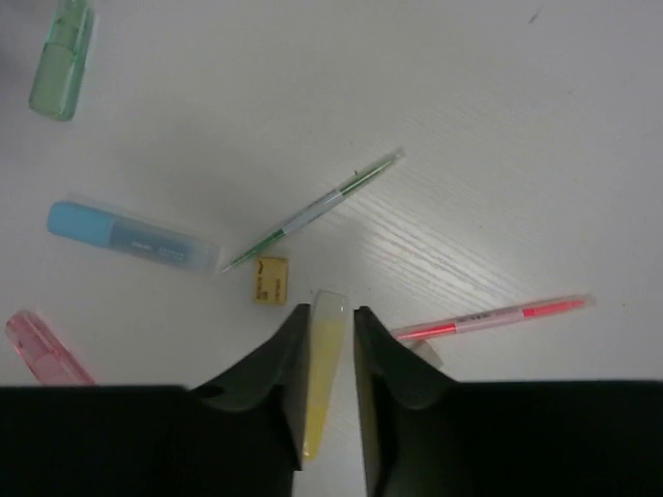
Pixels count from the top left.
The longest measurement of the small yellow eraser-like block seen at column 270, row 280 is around 3.4 cm.
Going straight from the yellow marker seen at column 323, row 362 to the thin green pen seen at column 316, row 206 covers 11.1 cm.
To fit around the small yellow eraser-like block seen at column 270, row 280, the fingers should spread 2.2 cm.
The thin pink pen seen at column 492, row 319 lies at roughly 28.6 cm from the camera.
